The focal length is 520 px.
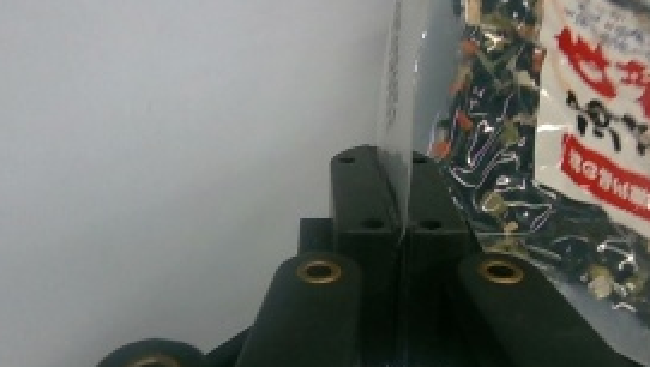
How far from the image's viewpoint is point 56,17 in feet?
0.518

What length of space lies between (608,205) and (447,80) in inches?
2.22

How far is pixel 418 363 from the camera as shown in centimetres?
8.4

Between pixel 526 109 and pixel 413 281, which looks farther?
pixel 526 109

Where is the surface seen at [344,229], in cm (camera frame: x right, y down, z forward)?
(0.3, 0.7, 8.3)

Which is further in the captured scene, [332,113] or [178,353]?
[332,113]

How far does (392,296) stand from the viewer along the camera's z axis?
0.084 metres

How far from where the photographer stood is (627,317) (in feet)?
0.391

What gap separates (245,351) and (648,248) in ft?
0.382

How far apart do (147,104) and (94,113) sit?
1.4 centimetres

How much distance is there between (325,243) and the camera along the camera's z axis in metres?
0.091

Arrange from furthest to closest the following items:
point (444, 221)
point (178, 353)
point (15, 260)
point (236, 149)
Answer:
point (236, 149), point (15, 260), point (444, 221), point (178, 353)

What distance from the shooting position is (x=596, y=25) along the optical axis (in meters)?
0.186

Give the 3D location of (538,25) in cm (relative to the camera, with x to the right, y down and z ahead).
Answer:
(7.2, -5.3, 17.5)

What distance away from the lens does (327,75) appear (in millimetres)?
174

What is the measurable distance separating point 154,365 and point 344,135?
109 mm

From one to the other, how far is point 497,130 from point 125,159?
0.099m

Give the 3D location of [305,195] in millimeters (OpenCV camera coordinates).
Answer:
(-5, 3, 146)

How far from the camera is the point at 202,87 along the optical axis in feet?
0.516

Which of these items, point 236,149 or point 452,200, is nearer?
point 452,200

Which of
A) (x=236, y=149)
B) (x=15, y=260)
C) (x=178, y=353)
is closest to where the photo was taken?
(x=178, y=353)

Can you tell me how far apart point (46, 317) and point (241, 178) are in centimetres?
5.7

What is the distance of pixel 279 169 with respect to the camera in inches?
5.83
